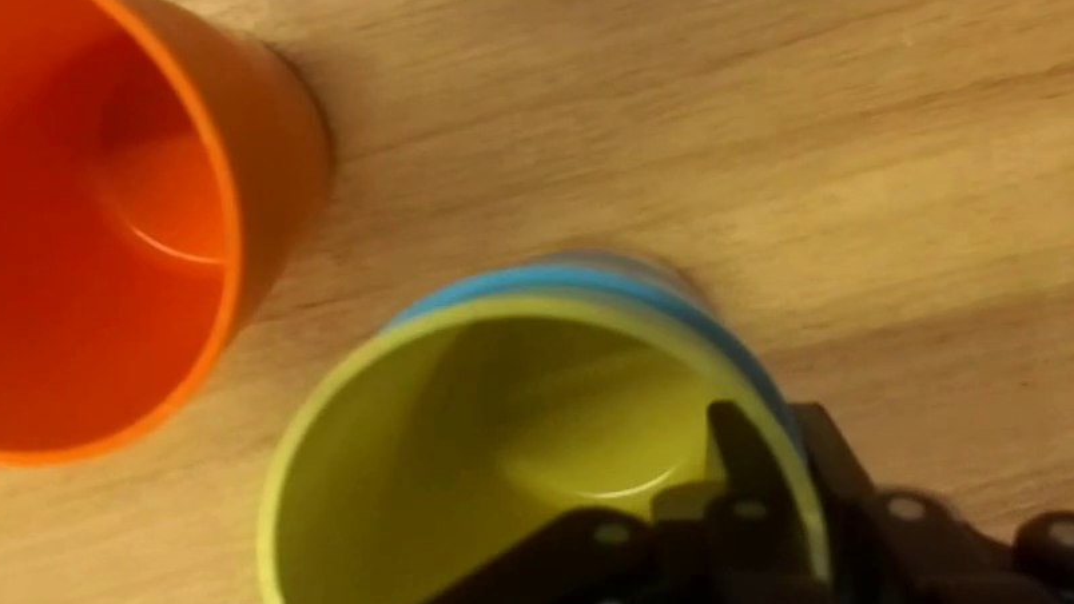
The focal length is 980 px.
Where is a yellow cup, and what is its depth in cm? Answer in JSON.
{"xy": [397, 505], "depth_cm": 19.6}
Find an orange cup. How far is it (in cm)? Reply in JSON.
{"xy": [28, 158], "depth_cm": 20.7}
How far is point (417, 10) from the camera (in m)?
0.212
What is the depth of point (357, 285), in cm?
23.2
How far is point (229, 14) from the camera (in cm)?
21.5
